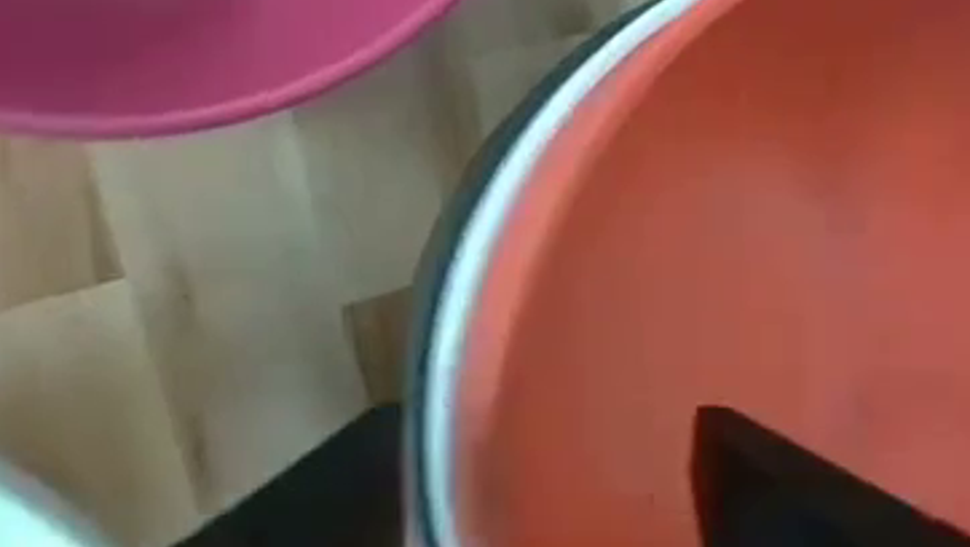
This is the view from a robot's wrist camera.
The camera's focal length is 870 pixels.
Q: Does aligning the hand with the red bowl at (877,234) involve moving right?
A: yes
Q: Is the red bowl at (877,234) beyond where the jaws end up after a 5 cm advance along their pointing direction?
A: yes
